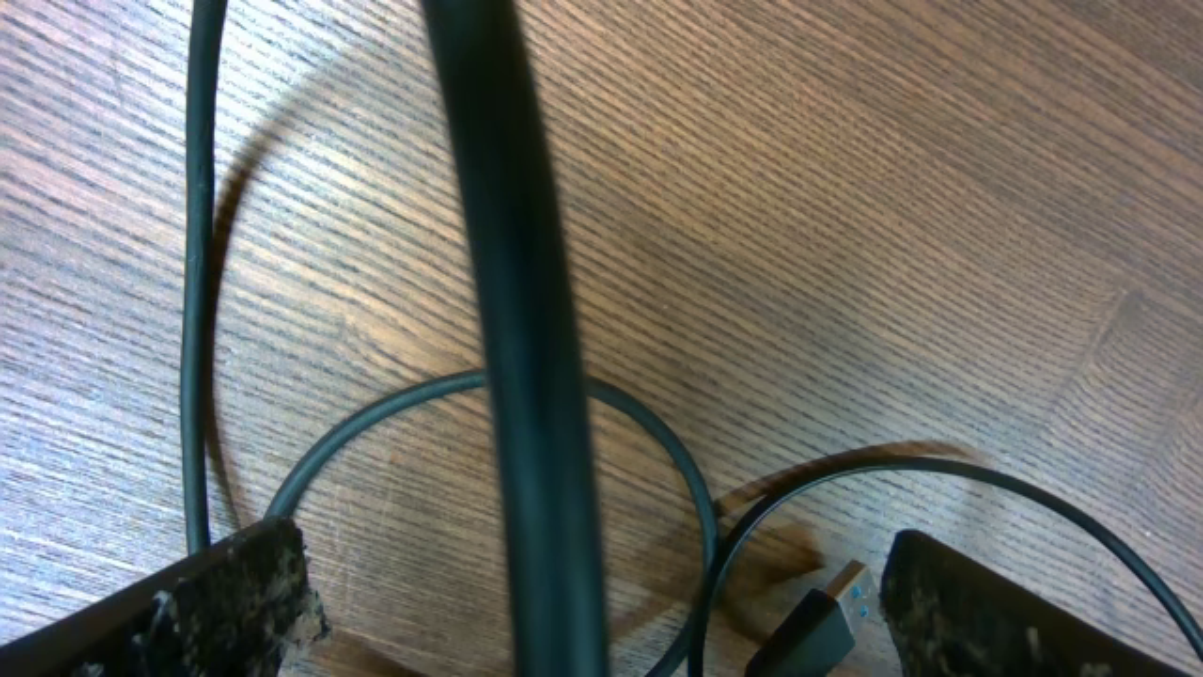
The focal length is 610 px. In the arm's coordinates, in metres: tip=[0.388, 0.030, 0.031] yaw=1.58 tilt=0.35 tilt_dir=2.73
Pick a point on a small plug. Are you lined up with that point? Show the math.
Small plug: at (812, 640)
Where the gripper would land: (570, 463)
Offset right in the picture ≈ 0.057 m
Offset up in the picture ≈ -0.044 m
Picture right, in the arm's axes = (cos(yaw), sin(yaw)) = (cos(1.58), sin(1.58)) = (-0.009, 1.000)
Picture up, in the arm's axes = (-sin(yaw), cos(yaw)) = (-1.000, -0.009)
Move = offset right × picture right + offset up × picture up = 0.057 × (-0.009, 1.000) + (-0.044) × (-1.000, -0.009) = (0.043, 0.057) m
Target = tip + move = (0.388, 0.030) + (0.043, 0.057) = (0.431, 0.087) m
Distance to move = √(0.043² + 0.057²) = 0.071 m
Lined up (within 0.02 m)? 0.071 ≥ 0.02, so no
